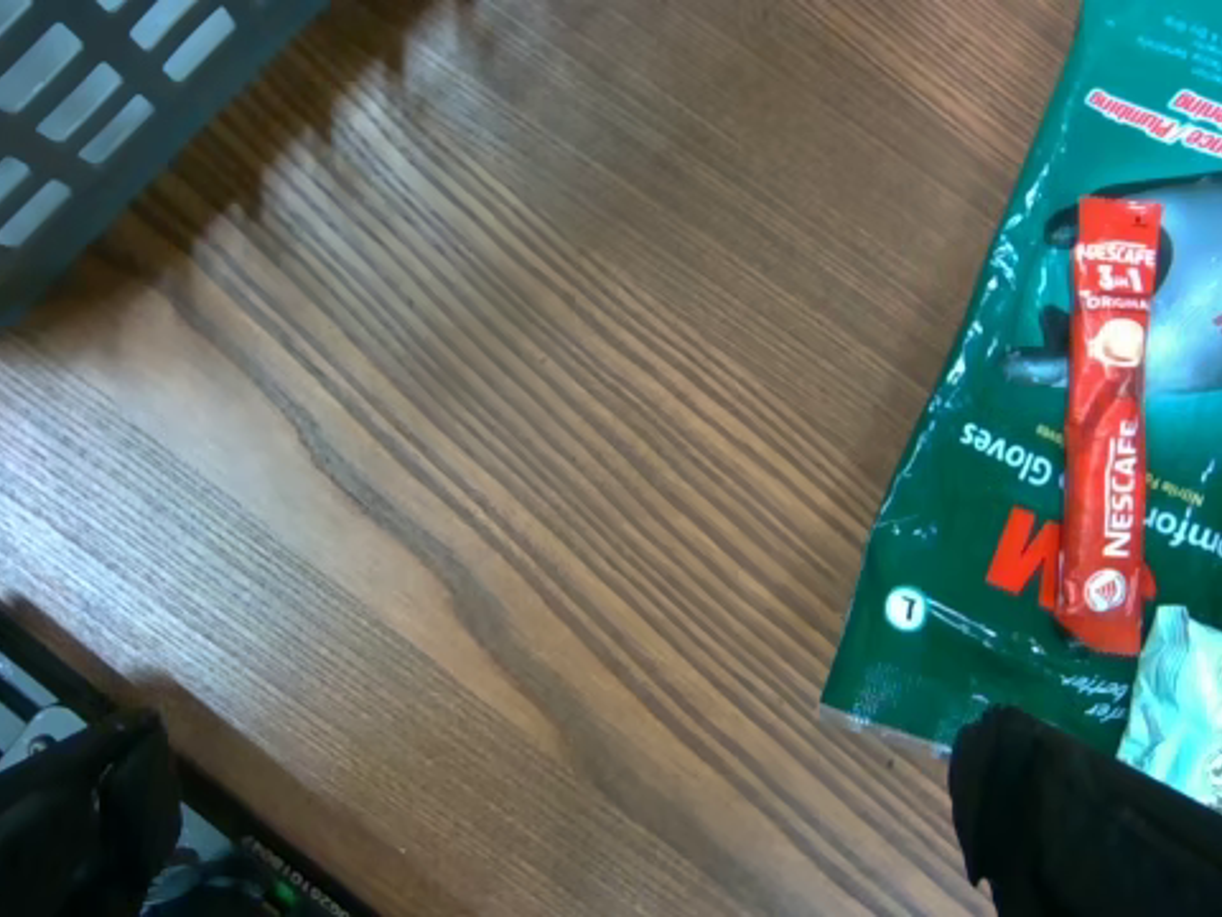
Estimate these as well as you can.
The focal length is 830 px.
I'm curious how wide the red coffee stick is. Report lengths in inches. No need to be exact. Just the number. 1
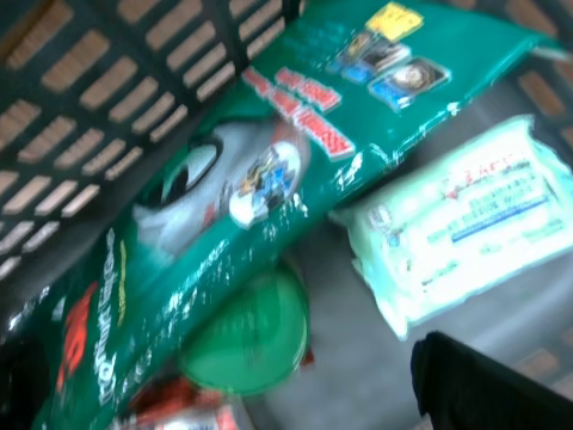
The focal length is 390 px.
I'm curious how wide the pale tissue pack is. Report lengths in inches. No need to be exact. Just the number. 3
